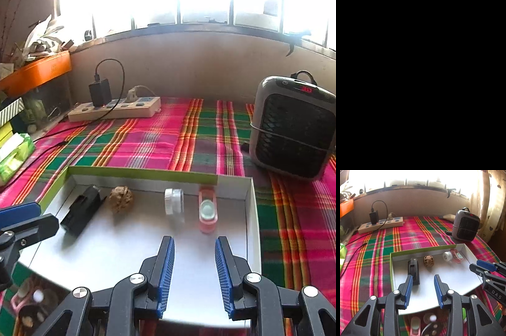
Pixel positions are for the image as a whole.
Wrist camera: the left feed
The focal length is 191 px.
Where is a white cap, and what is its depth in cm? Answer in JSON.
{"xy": [173, 201], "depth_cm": 19.1}
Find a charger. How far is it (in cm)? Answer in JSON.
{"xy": [100, 93], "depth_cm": 38.1}
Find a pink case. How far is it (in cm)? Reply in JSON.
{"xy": [208, 211], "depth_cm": 18.4}
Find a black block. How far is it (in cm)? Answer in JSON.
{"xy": [82, 211], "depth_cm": 18.7}
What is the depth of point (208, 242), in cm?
18.5
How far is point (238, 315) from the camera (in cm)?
6.6
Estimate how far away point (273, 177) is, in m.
0.250
